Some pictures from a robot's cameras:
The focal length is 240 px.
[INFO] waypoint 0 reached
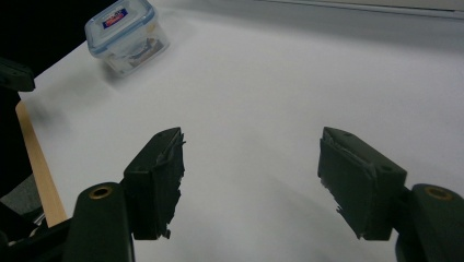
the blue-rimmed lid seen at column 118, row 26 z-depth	28.9 centimeters
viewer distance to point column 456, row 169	12.8 centimeters
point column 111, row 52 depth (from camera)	27.9 centimeters
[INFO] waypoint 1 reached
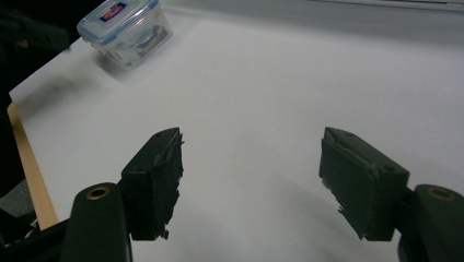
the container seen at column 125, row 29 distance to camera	27.1 centimeters
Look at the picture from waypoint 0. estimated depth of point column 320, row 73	20.1 centimeters
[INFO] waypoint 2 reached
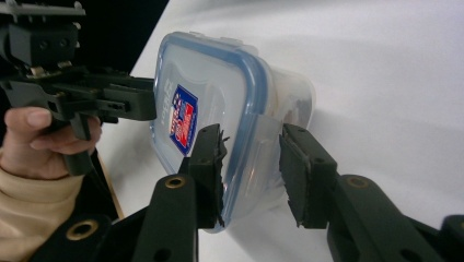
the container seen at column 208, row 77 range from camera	12.9 centimeters
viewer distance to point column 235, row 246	16.3 centimeters
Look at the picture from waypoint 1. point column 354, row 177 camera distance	7.7 centimeters
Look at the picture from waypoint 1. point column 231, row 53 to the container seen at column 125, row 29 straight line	12.9 centimeters
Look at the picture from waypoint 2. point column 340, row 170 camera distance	13.1 centimeters
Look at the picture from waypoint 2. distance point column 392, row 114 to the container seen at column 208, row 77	9.8 centimeters
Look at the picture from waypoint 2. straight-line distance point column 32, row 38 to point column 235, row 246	22.7 centimeters
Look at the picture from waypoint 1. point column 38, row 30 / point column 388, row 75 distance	35.3 centimeters
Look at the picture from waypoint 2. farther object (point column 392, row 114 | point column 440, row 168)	Point column 392, row 114
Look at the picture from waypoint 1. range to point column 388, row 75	16.9 centimeters
